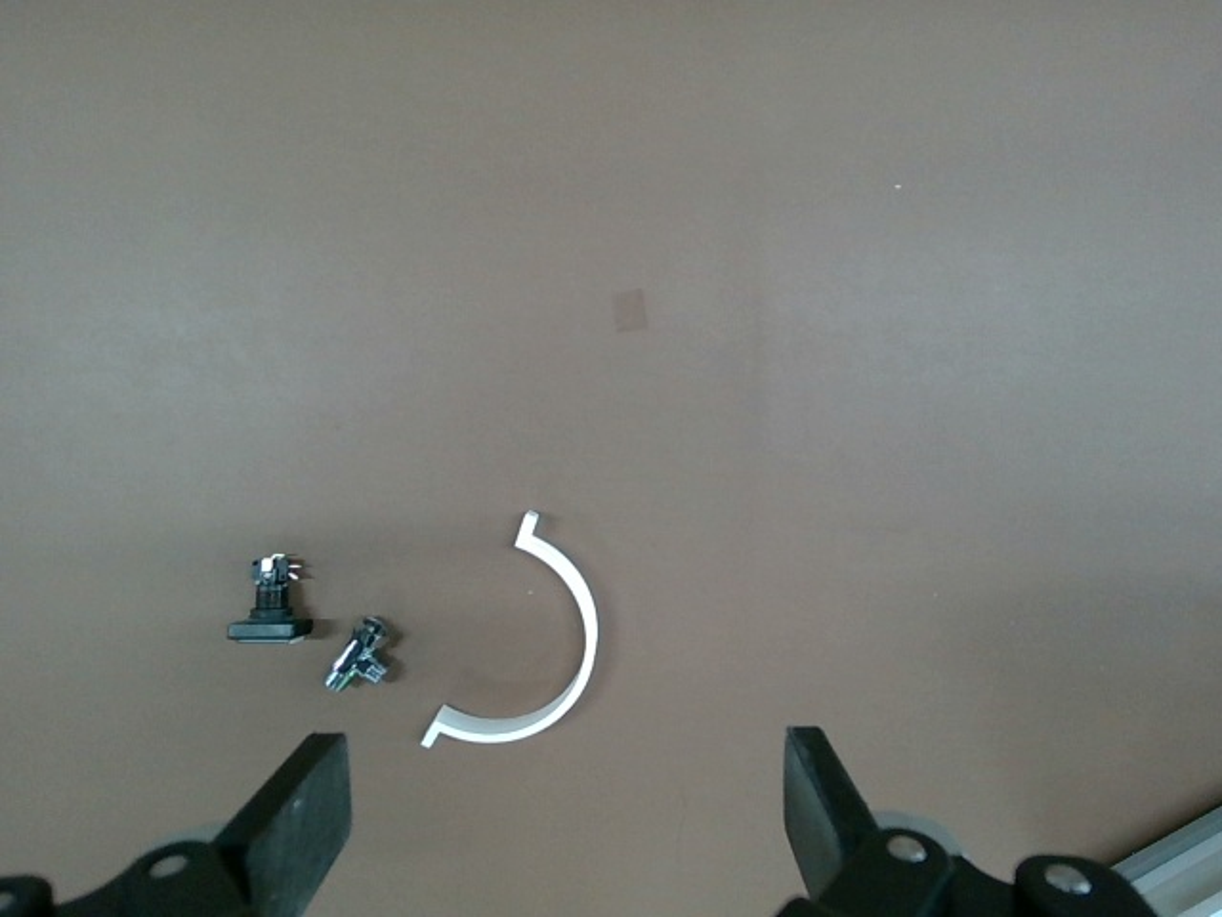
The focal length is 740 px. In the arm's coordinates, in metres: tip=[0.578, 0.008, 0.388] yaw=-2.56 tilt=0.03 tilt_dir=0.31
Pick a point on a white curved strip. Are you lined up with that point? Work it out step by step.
White curved strip: at (589, 637)
Spot straight below the gripper: (617, 507)
Gap right in the picture ≈ -0.023 m
Gap up in the picture ≈ -0.096 m
Picture right, in the arm's axes = (cos(yaw), sin(yaw)) = (cos(-2.56), sin(-2.56)) = (-0.836, -0.549)
Picture up, in the arm's axes = (-sin(yaw), cos(yaw)) = (0.549, -0.836)
Move = gap right * picture right + gap up * picture up = -0.023 * (-0.836, -0.549) + (-0.096) * (0.549, -0.836) = (-0.033, 0.093) m
Target = tip + move = (0.578, 0.008) + (-0.033, 0.093) = (0.545, 0.101) m
Length of the move = sqrt((-0.033)^2 + 0.093^2) = 0.099 m
Lined up (within 0.02 m)? 0.099 >= 0.02, so no
